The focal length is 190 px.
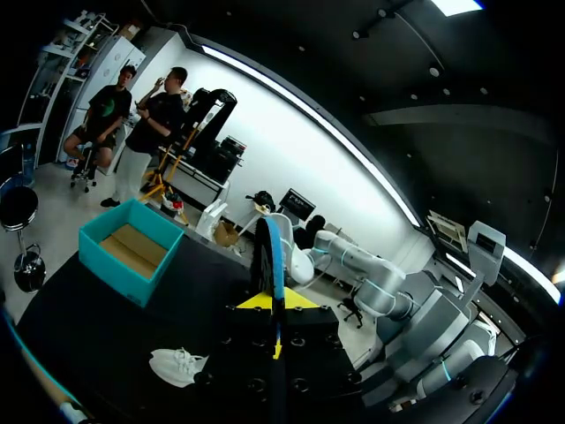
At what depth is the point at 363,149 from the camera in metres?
2.897

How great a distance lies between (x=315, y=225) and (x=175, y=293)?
2154mm

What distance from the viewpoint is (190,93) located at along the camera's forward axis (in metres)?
2.420

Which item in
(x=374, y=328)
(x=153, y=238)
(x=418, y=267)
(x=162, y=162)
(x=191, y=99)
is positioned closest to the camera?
(x=153, y=238)

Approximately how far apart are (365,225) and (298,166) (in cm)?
197.8

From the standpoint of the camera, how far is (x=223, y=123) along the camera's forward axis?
2.009 m

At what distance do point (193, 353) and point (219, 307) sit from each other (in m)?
0.266

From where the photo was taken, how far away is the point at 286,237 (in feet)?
1.595

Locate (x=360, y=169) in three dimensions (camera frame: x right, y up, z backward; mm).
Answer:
(1575, 935, -3380)

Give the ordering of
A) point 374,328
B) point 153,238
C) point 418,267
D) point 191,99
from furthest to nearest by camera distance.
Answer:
point 418,267 > point 374,328 > point 191,99 > point 153,238

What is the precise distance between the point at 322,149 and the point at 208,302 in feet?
10.171

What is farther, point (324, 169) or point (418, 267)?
point (418, 267)

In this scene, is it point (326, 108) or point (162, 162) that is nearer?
point (162, 162)

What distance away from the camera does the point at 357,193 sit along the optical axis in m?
3.527

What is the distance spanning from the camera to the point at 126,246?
0.562 m

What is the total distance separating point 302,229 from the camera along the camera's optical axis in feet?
8.295

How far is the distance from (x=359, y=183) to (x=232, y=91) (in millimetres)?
2937

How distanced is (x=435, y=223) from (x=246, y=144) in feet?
12.926

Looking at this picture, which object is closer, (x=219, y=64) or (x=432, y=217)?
(x=219, y=64)

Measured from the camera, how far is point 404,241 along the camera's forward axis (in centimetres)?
421.9

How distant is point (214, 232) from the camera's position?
9.064 feet

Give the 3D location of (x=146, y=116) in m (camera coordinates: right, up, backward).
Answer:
(-1.212, 0.906, -1.178)

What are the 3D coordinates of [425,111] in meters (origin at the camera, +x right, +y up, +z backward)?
(1.622, 1.178, -1.375)
